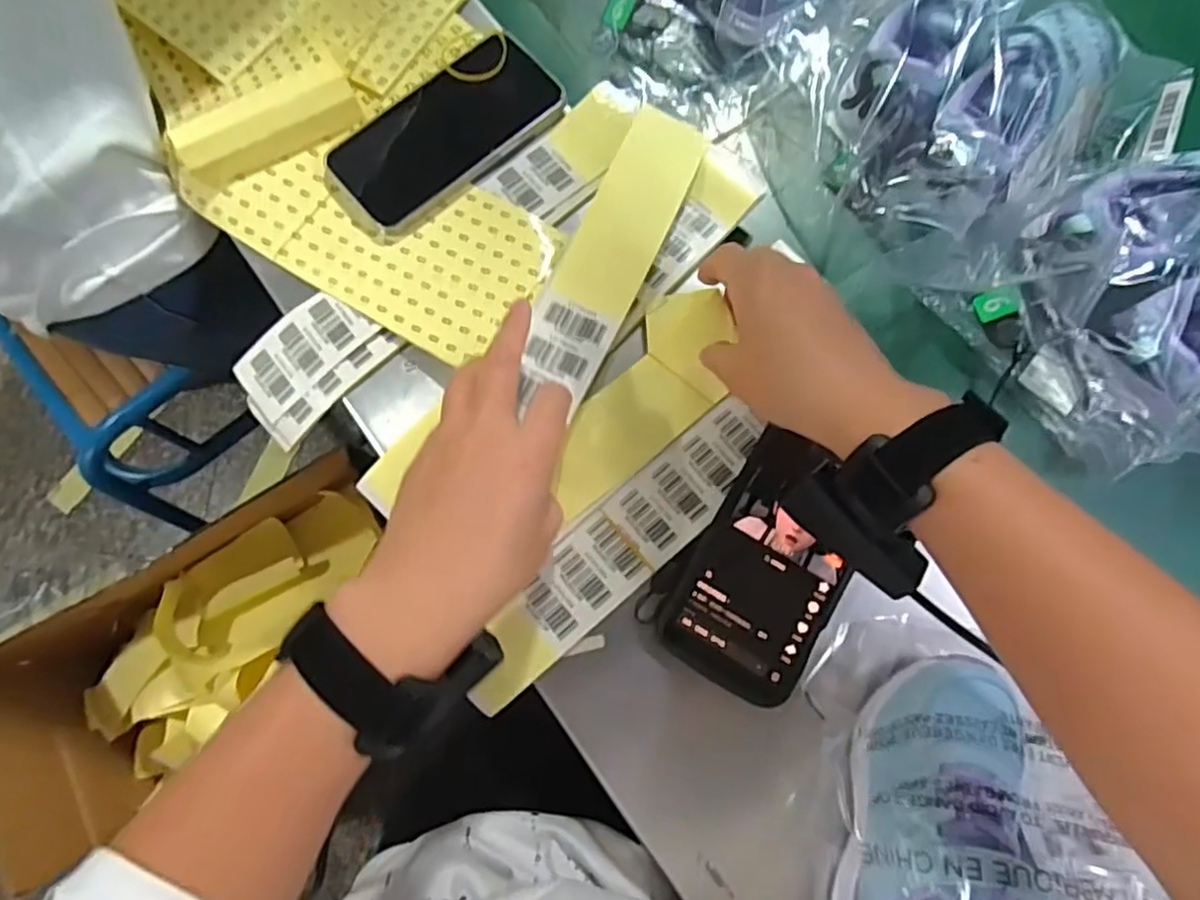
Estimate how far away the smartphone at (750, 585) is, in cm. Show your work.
Edge pixels: (829, 455), (704, 676)
Actual size across the line of sight: about 14.7 cm
Apparent size = sqrt((829 - 704)^2 + (676 - 455)^2) = 254 px
Focal length: about 670 px
Distance from the camera = focal length * actual size / apparent size = 670 * 14.7 / 254 = 38.8 cm
